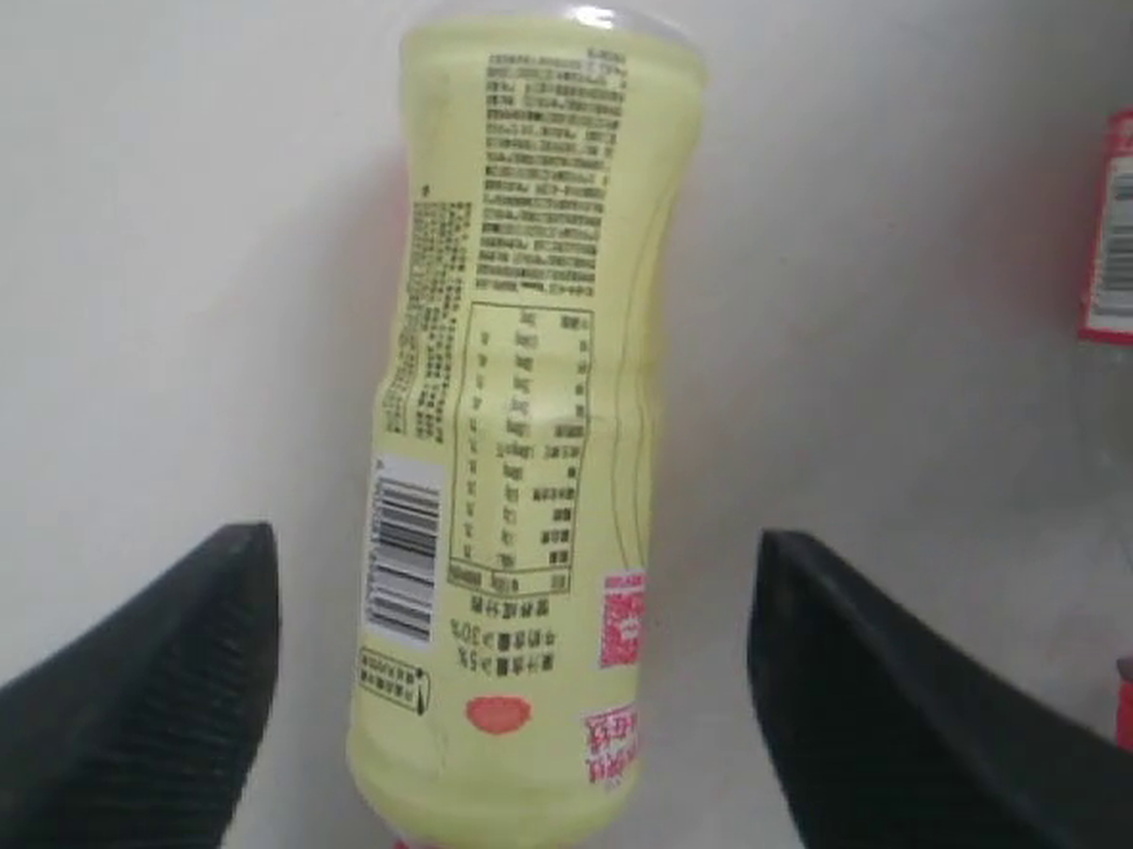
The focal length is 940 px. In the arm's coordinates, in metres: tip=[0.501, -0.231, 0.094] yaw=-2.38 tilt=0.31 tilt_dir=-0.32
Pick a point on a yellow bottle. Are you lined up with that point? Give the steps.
Yellow bottle: at (519, 410)
Spot straight below the gripper: (568, 489)
Error right in the image ~ -0.009 m
Error up in the image ~ 0.015 m
Image right, in the arm's axes = (cos(yaw), sin(yaw)) = (cos(-2.38), sin(-2.38)) = (-0.724, -0.690)
Image up, in the arm's axes = (-sin(yaw), cos(yaw)) = (0.690, -0.724)
Move = error right * image right + error up * image up = -0.009 * (-0.724, -0.690) + 0.015 * (0.690, -0.724) = (0.017, -0.005) m
Target = tip + move = (0.501, -0.231) + (0.017, -0.005) = (0.518, -0.236) m
Length of the move = sqrt(0.017**2 + (-0.005)**2) = 0.018 m
Lined up (within 0.02 m)? 0.018 < 0.02, so yes
